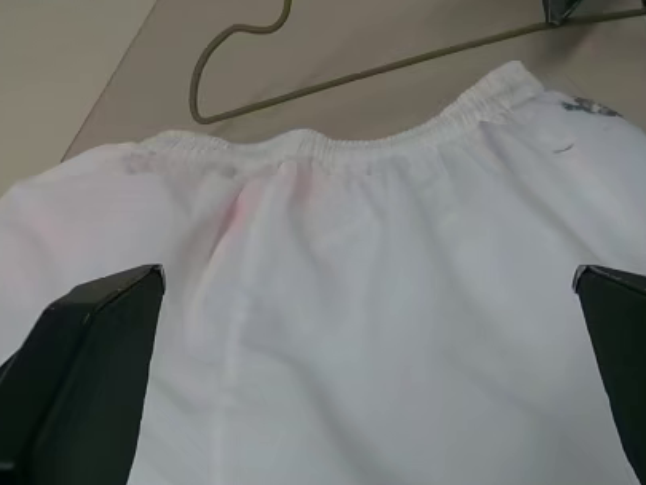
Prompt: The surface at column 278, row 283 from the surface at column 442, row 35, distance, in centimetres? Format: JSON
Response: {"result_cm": 23.1}

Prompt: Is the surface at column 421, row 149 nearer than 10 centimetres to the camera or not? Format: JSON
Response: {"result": false}

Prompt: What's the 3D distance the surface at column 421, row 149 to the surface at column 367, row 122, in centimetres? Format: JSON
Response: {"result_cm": 6.5}

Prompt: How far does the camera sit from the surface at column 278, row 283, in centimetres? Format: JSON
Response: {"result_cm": 29.0}

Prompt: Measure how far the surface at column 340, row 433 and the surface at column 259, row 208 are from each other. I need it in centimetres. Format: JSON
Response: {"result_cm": 12.7}

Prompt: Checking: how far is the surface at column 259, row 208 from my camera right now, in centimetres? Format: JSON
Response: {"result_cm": 32.0}

